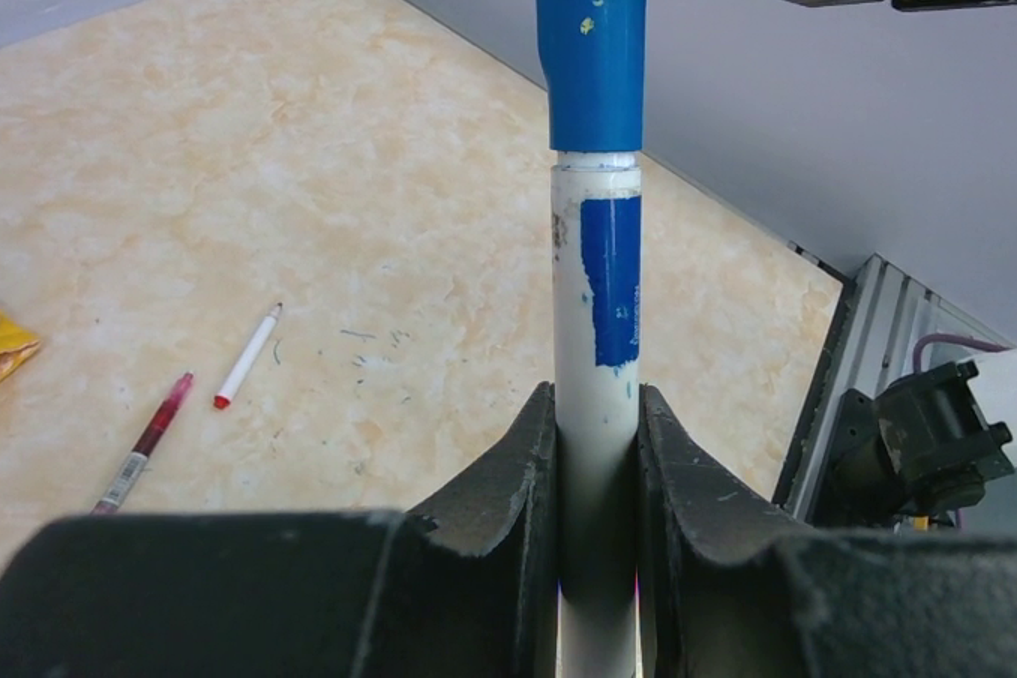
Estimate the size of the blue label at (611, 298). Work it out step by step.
Real span ≈ 2.7 cm
Endpoints: (611, 200), (611, 365)
Span in the image = 365 − 200 = 165 px
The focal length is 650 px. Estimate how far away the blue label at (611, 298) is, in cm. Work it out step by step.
Distance = focal length × real span ÷ span in the image = 650 × 2.7 ÷ 165 = 10.6 cm
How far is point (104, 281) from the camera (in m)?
0.43
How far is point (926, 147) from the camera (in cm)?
64.4
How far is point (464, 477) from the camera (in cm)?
9.4
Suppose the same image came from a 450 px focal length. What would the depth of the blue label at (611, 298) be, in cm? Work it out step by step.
Distance = focal length × real span ÷ span in the image = 450 × 2.7 ÷ 165 = 7.4 cm
